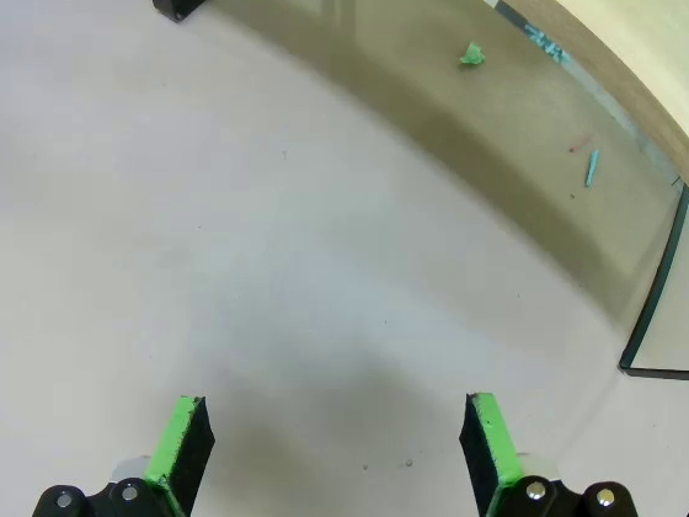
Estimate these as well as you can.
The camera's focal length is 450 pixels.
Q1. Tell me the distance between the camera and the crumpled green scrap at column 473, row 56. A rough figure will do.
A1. The depth is 283 millimeters.

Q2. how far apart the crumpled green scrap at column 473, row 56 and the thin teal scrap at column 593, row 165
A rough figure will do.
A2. That's roughly 119 millimeters.

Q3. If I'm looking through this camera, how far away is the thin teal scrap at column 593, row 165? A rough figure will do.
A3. Maybe 291 millimeters.

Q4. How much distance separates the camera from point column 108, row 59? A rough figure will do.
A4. Somewhere near 245 millimeters.

